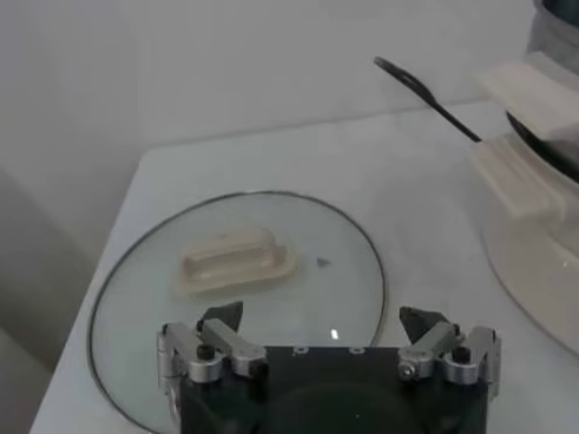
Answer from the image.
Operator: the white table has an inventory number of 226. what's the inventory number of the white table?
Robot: 226
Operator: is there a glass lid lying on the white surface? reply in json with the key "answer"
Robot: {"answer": "yes"}
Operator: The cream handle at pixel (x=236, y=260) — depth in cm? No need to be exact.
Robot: ~34 centimeters
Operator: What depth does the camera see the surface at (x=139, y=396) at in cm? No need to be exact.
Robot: ~31 centimeters
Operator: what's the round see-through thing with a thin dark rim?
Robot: a glass pot lid
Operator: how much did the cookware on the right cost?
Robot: can't tell from the photo
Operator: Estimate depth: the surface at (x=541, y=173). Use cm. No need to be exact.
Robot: ~24 centimeters
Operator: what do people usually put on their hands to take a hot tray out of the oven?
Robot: oven mitts
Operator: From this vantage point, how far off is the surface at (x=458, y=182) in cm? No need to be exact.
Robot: ~45 centimeters
